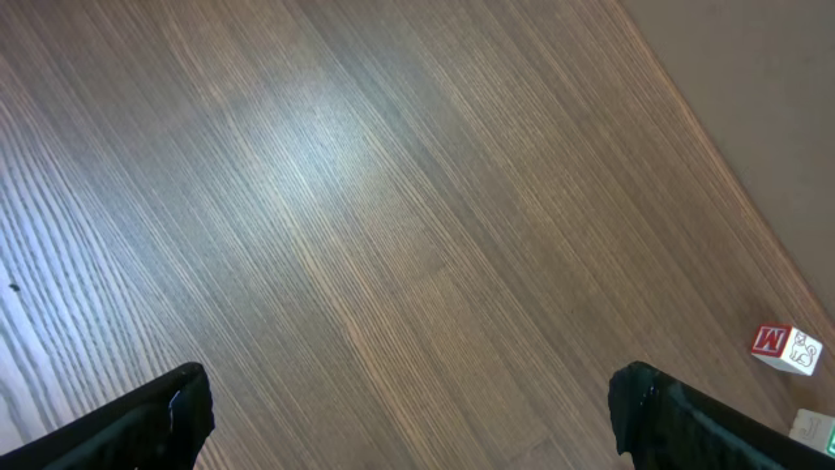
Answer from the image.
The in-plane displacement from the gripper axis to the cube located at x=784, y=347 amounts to 30.6 centimeters right and 16.5 centimeters down.
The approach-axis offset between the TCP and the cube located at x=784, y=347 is 20.2 centimeters.
